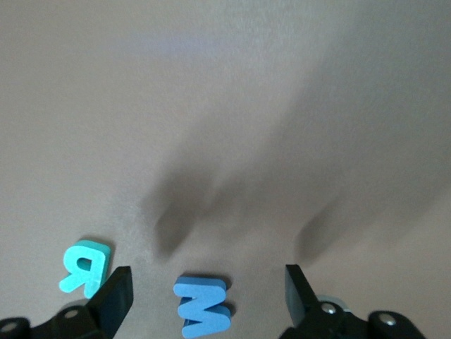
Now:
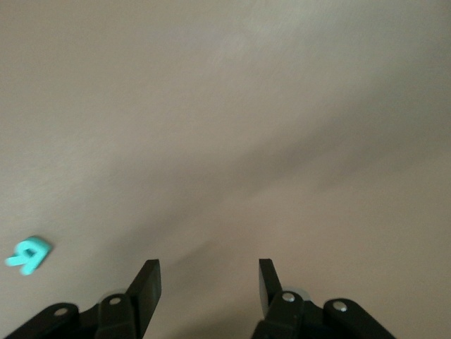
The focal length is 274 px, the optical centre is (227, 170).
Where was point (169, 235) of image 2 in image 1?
[279, 154]
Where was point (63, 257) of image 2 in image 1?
[134, 255]
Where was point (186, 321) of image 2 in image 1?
[361, 296]
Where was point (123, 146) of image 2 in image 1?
[152, 33]
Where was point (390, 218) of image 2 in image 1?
out of view
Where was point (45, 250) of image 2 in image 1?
[103, 251]
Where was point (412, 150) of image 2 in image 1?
out of view
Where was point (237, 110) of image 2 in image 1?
out of view
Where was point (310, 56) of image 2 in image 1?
out of view
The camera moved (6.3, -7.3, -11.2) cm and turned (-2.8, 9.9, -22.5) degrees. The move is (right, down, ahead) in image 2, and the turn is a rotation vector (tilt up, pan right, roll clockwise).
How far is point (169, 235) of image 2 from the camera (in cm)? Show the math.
In image 1: (279, 154)
Lens distortion: small
With the camera's turn undone = (279, 154) rotated by (2.8, -9.9, 22.5) degrees = (237, 153)
Shift in y = 153 − 235 = -82 px
Pixels from centre = 153 − 170 = -17 px
Depth = (focal length × move down − pixels from centre × move ahead) / shift = (274 × (-7.3) − (-17) × (-11.2)) / (-82) = (-2000.2 − 190.4) / (-82) = -2190.6 / (-82) = 26.7 cm
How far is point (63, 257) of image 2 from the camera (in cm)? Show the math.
In image 1: (134, 255)
Lens distortion: small
With the camera's turn undone = (134, 255) rotated by (2.8, -9.9, 22.5) degrees = (54, 193)
Shift in y = 193 − 257 = -64 px
Pixels from centre = 193 − 170 = 23 px
Depth = (focal length × move down − pixels from centre × move ahead) / shift = (274 × (-7.3) − 23 × (-11.2)) / (-64) = (-2000.2 − (-257.6)) / (-64) = -1742.6 / (-64) = 27.2 cm
